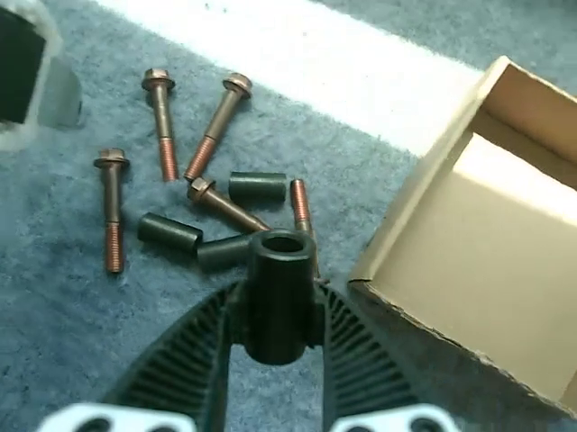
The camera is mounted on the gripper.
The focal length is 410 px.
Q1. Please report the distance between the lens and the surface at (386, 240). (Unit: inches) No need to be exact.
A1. 8 in

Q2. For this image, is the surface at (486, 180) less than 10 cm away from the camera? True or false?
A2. false

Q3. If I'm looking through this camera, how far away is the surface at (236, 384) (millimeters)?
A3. 234 mm

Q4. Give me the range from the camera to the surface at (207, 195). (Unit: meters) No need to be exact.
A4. 0.24 m

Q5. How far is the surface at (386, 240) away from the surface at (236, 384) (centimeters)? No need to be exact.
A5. 12 cm

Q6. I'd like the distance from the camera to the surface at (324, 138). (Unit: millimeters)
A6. 270 mm

